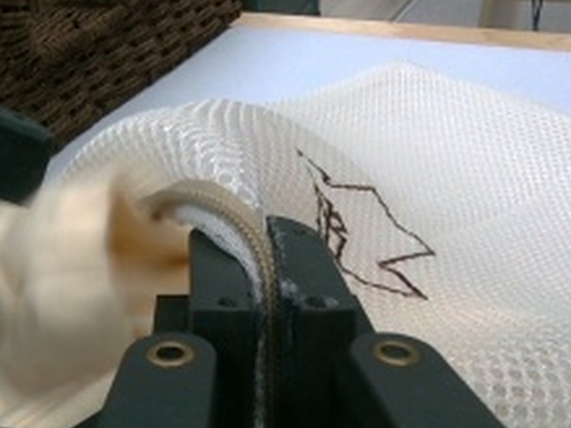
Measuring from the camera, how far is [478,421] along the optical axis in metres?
0.062

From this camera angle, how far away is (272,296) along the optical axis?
3.49 inches

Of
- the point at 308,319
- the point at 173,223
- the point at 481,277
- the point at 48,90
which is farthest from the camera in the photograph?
the point at 48,90

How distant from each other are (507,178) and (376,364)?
0.730 ft

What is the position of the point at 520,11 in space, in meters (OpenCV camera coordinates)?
(0.474, -0.412, 1.246)

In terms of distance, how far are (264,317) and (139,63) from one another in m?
0.344

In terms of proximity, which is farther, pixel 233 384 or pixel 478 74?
pixel 478 74

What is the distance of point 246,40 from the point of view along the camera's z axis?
0.467m

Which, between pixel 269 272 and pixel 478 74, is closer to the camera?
pixel 269 272

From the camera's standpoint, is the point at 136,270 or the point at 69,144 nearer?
the point at 136,270

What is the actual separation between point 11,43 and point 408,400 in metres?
0.301

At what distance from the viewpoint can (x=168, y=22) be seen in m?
0.410

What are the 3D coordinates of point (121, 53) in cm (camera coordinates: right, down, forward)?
(-11.1, -10.8, 37.7)

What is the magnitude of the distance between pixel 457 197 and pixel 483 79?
139mm

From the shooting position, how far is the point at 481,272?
23.2 centimetres

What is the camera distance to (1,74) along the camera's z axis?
295 mm

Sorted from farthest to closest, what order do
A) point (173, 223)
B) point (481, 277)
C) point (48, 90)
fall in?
point (48, 90) → point (481, 277) → point (173, 223)

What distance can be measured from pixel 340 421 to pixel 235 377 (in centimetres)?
1.6

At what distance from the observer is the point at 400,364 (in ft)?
0.236

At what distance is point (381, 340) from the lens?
0.250 ft

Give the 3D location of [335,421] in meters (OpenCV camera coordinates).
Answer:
(0.007, 0.029, 0.079)

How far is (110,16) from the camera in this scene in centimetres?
35.4

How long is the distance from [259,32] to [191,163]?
0.381 metres
